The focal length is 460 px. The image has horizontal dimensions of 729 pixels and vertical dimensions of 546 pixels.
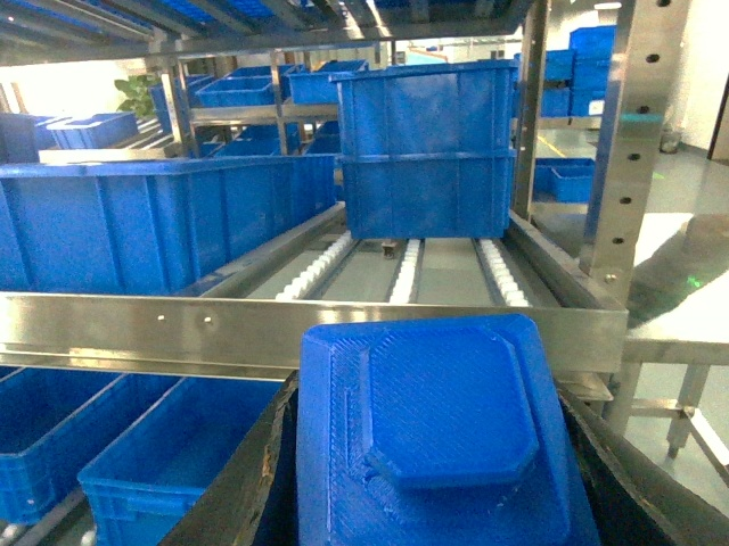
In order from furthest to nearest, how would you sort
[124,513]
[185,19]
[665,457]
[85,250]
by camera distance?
[665,457] → [185,19] → [124,513] → [85,250]

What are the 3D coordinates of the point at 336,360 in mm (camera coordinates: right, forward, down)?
(-6, 74, 12)

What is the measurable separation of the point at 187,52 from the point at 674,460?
188.0 centimetres

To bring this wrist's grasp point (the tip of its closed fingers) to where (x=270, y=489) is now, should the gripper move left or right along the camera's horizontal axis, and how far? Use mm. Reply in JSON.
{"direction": "left", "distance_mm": 24}

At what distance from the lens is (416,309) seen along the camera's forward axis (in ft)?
1.605

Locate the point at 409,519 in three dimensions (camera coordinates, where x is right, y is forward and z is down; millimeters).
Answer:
(5, 62, 32)

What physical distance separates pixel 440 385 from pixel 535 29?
115.5 centimetres

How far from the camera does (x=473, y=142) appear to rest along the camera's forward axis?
869 millimetres

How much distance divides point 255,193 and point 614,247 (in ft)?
1.837

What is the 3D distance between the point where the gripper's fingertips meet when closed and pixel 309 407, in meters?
0.033

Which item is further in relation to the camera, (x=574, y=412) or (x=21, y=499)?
(x=21, y=499)

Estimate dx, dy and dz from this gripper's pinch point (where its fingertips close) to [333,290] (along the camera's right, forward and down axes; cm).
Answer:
(-7.5, 62.8, -1.2)

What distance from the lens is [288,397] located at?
77 millimetres

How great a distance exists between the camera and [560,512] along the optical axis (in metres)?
0.071

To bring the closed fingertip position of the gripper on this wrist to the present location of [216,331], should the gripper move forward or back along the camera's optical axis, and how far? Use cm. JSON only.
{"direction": "forward", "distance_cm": 42.7}

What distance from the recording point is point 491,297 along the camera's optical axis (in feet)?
2.276

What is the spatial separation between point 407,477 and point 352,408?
0.013 m

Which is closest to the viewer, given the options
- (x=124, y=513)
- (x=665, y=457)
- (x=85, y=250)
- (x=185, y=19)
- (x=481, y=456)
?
(x=481, y=456)

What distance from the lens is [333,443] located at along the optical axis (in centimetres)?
6.7

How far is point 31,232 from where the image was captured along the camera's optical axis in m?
0.585

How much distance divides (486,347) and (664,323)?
744 mm

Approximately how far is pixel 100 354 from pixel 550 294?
0.590 metres

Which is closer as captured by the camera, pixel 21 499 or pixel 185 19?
pixel 21 499

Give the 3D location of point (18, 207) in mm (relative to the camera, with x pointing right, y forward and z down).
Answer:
(-447, 575, -97)

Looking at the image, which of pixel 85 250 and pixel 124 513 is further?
pixel 124 513

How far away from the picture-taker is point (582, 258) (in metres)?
0.592

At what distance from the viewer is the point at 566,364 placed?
488 millimetres
